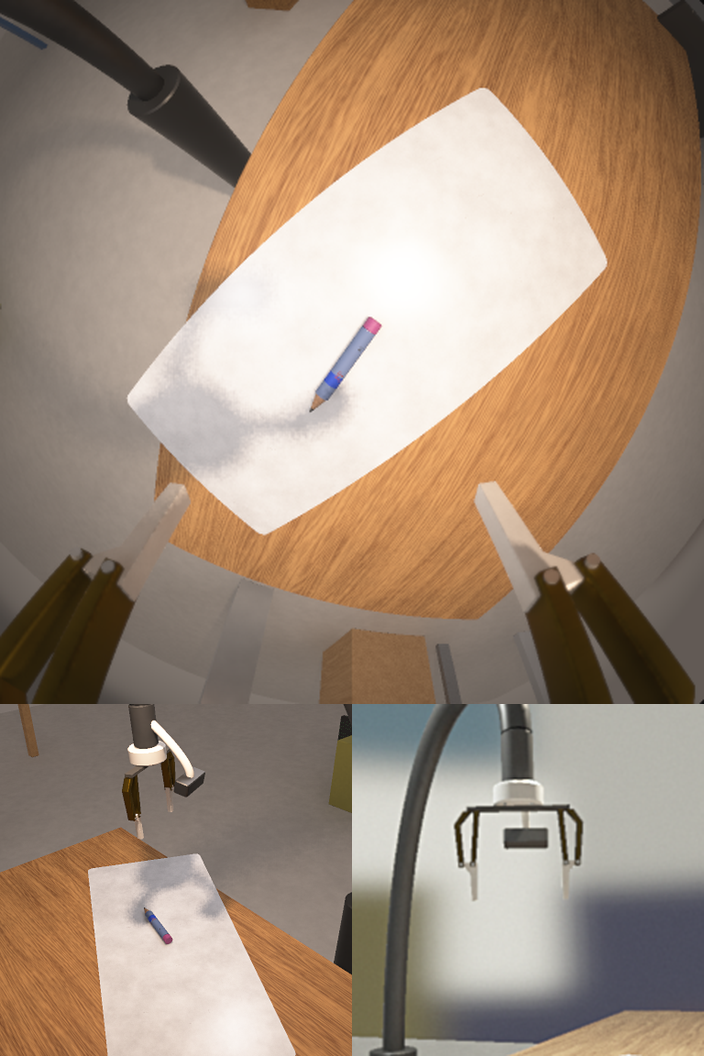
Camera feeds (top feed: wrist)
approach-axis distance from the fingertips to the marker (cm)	23.6
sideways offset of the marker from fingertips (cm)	right 0.5
